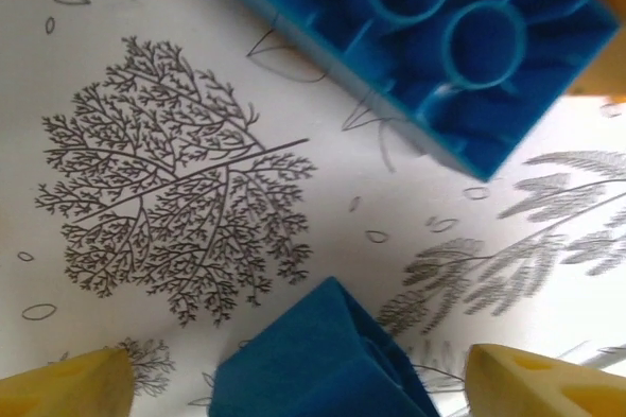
[request] Compared to the upturned blue brick @ <446, 45>, does the loose blue lego @ <318, 383> lie to the left or the right in this wrist-camera image?
[reply] left
[request] If the robot picked up the loose blue lego @ <318, 383> and carried it over to the upturned blue brick @ <446, 45>, would it move up or down in the image?
[reply] up
